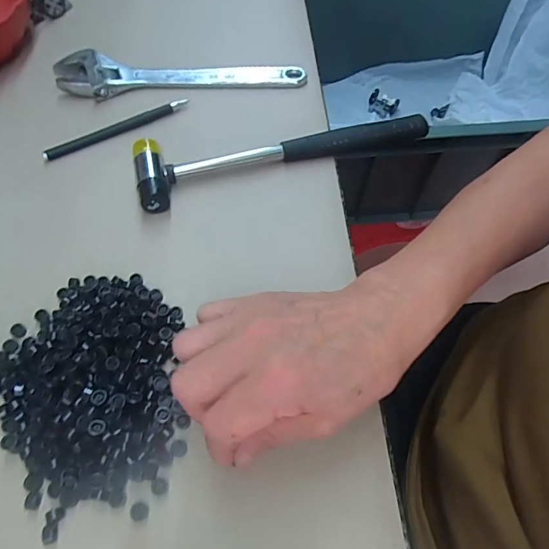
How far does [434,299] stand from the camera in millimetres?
234

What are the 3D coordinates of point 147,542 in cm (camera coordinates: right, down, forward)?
(-6.7, 14.1, 21.9)

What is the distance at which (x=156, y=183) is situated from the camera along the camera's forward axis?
31.5 cm

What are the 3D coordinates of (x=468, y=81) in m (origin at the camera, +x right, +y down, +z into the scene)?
(0.336, -0.335, 0.745)

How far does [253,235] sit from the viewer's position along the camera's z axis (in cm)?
33.3

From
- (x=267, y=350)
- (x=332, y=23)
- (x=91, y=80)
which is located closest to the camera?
(x=267, y=350)

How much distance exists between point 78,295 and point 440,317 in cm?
22.8

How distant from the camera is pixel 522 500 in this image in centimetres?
23.7

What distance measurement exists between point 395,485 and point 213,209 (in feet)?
0.744

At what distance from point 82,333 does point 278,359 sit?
0.141 metres

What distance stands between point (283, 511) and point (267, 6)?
61.4 centimetres

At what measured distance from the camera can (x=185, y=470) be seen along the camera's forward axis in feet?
0.779

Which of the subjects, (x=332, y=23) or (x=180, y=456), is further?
(x=332, y=23)

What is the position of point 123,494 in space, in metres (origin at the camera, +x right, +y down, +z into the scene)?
(-0.083, 0.121, 0.227)

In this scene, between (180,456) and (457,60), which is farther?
(457,60)

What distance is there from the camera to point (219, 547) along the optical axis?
220mm

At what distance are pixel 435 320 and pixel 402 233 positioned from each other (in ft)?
1.627

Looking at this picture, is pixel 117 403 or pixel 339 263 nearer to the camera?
pixel 117 403

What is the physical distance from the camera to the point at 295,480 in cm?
24.0

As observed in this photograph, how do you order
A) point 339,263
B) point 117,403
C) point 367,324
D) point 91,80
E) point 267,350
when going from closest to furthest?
point 267,350
point 367,324
point 117,403
point 339,263
point 91,80

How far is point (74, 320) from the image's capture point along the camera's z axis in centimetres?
26.6

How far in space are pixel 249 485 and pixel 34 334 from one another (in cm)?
17.0

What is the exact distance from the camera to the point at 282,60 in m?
0.595
